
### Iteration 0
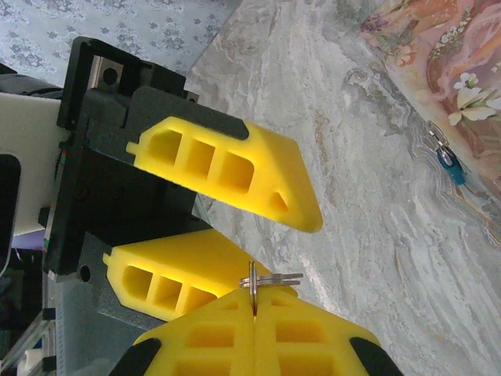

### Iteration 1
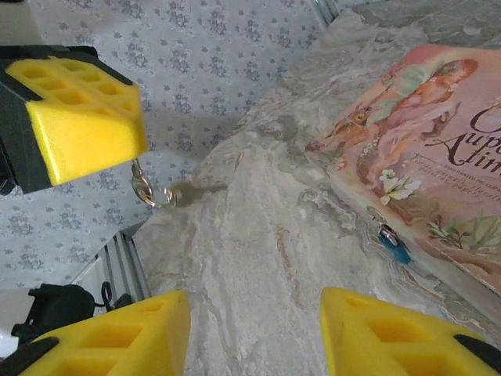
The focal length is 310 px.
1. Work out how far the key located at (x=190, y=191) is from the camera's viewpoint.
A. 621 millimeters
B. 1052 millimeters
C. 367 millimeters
A. 621 millimeters
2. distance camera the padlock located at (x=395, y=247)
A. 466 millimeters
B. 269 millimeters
B. 269 millimeters
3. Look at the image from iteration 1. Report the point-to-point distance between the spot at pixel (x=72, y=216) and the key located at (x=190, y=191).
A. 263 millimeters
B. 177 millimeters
A. 263 millimeters
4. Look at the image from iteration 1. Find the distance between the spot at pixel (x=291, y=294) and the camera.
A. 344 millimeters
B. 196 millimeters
A. 344 millimeters
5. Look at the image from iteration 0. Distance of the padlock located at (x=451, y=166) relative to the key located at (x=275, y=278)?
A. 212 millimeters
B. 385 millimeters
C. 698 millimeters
A. 212 millimeters
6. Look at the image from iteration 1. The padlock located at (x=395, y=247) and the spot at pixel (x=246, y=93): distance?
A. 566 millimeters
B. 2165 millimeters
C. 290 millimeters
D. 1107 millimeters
A. 566 millimeters
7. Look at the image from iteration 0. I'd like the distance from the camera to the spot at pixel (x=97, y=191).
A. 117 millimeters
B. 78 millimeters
A. 117 millimeters
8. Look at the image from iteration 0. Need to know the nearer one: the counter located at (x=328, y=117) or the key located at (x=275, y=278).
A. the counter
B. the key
B. the key
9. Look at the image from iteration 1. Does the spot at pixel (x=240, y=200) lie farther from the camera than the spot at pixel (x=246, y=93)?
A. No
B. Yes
A. No
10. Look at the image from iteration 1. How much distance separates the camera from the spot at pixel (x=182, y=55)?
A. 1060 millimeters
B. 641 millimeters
B. 641 millimeters
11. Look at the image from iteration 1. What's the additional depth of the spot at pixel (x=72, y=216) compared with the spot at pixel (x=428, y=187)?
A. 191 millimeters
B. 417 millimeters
B. 417 millimeters
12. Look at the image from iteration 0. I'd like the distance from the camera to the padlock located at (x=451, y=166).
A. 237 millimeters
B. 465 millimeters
A. 237 millimeters
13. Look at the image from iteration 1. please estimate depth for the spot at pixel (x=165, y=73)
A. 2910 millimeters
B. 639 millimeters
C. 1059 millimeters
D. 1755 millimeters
B. 639 millimeters
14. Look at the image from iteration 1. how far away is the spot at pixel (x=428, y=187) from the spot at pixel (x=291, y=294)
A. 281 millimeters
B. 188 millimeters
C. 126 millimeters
B. 188 millimeters
